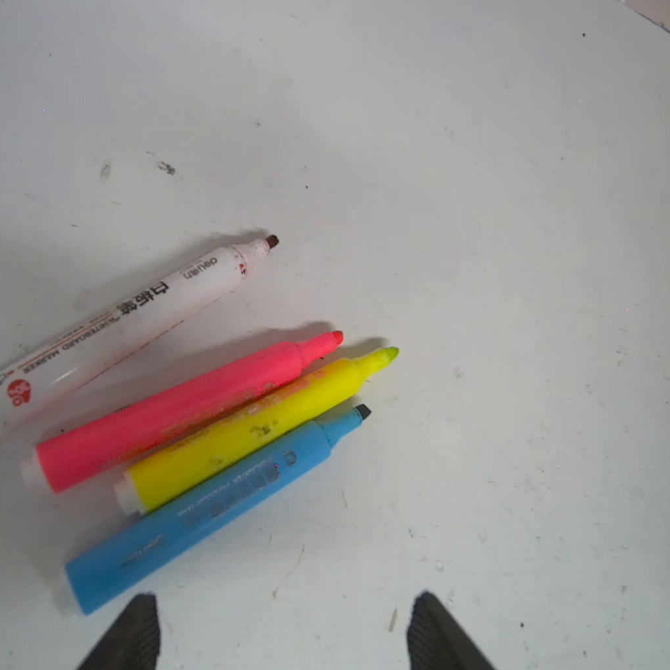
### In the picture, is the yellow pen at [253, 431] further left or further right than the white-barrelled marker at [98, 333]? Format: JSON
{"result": "right"}

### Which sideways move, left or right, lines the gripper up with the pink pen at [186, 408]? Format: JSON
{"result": "left"}

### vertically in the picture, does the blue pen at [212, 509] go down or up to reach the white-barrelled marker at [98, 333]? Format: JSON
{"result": "up"}

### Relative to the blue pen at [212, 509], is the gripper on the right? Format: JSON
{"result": true}

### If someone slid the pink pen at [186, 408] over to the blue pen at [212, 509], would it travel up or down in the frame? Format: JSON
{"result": "down"}

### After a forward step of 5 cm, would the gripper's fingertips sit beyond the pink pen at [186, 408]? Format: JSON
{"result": false}

